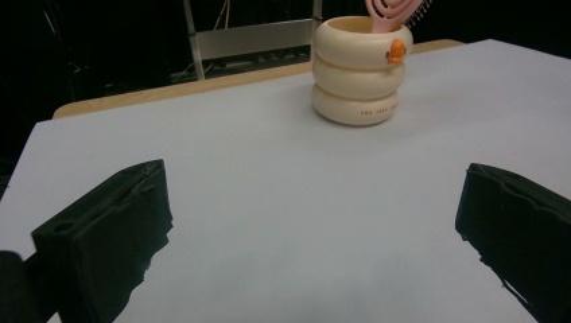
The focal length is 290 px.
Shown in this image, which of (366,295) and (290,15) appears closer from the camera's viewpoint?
(366,295)

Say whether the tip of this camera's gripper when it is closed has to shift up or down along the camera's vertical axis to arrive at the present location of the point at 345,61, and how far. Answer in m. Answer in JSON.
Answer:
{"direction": "up", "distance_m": 0.107}

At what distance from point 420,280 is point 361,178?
10.1 centimetres

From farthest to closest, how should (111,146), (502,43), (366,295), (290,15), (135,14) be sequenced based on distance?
1. (290,15)
2. (135,14)
3. (502,43)
4. (111,146)
5. (366,295)

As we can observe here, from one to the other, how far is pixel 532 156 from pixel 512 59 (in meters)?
0.310

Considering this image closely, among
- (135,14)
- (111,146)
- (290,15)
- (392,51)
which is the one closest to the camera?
(392,51)

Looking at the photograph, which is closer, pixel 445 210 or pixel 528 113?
pixel 445 210

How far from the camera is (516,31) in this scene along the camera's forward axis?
75.8cm

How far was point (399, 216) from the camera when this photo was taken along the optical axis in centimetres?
22.7

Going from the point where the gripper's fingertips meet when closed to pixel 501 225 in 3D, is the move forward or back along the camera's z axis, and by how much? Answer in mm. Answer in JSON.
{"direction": "back", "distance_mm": 41}

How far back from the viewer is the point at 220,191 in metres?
0.251

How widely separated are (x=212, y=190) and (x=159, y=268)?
7.8 centimetres

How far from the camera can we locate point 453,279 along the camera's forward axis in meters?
0.185

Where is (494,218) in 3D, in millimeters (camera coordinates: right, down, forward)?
(54, 15, 75)

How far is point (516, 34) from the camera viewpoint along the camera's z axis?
0.757 metres

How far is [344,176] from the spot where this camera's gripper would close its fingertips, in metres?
0.158

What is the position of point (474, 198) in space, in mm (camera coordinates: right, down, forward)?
(53, 10, 81)

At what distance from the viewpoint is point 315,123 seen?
0.340 metres

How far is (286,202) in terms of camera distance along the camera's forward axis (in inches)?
9.47

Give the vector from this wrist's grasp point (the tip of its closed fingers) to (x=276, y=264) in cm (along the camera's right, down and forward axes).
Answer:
(-1.6, 6.1, 8.2)

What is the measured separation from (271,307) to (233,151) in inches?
6.51

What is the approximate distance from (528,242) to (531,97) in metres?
0.433

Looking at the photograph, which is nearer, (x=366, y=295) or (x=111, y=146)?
(x=366, y=295)

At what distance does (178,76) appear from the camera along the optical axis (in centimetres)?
177.3

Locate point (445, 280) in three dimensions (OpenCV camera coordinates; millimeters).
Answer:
(101, 75, 184)

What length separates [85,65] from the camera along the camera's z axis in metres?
1.567

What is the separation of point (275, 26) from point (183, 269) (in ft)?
5.916
